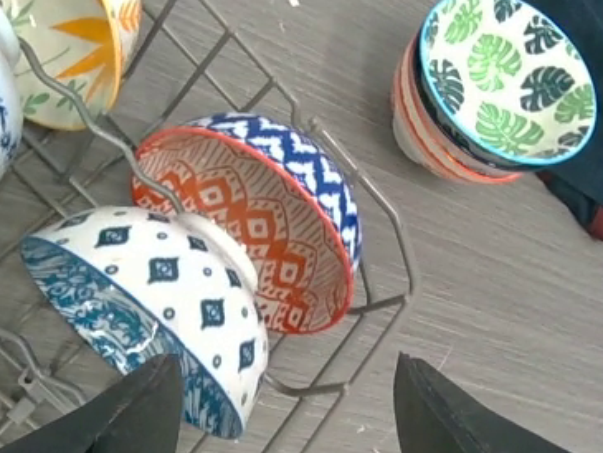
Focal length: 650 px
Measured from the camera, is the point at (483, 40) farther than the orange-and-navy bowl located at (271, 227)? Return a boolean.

True

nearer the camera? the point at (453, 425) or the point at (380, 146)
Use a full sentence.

Looking at the point at (453, 425) and the point at (380, 146), the camera sits closer to the point at (453, 425).

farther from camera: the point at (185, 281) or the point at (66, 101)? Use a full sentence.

Of the point at (185, 281) and the point at (66, 101), the more distant from the viewpoint is the point at (66, 101).

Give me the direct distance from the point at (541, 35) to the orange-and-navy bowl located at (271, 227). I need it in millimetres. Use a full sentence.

The estimated distance from the orange-and-navy bowl located at (271, 227) to the point at (541, 35) is 229 millimetres.

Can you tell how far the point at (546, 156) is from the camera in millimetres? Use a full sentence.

The point at (546, 156) lies at roughly 393 millimetres from the camera.

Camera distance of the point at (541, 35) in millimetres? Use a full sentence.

The estimated depth of the point at (541, 35) from the camera is 433 millimetres.

